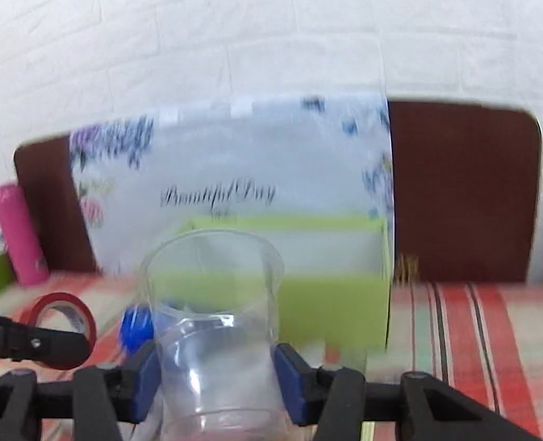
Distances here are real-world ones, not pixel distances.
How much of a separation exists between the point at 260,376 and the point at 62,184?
0.609 metres

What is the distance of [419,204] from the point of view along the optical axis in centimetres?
48.1

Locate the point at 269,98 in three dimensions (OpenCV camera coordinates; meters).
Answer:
(0.001, -0.161, 0.495)

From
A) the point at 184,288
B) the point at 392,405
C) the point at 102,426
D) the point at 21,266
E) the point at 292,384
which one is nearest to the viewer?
the point at 102,426

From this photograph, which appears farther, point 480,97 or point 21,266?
point 21,266

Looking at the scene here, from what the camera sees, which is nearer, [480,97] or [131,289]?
[480,97]

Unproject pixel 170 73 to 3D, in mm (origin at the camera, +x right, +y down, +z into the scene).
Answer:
(-139, -215, 520)

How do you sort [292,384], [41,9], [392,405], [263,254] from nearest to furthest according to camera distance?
[392,405], [292,384], [263,254], [41,9]

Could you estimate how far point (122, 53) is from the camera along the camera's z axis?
524 mm

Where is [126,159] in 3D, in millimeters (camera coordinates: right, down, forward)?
(-215, -95, 551)

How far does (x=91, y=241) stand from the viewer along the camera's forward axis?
618 millimetres

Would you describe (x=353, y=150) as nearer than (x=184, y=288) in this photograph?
No

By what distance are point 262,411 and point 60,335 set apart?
0.095m

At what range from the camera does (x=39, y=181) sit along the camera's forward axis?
2.013 feet

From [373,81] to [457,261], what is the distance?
26.2 cm

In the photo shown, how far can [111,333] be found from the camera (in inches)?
17.82

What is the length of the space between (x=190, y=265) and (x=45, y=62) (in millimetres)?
608

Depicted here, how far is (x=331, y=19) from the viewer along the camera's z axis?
0.451m

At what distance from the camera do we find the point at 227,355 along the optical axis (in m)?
0.123

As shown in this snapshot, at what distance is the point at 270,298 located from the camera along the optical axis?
0.147 metres

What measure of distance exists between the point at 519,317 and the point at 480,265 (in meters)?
0.106

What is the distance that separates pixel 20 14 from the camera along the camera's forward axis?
1.729 feet

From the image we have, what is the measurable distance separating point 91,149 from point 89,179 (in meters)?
0.051
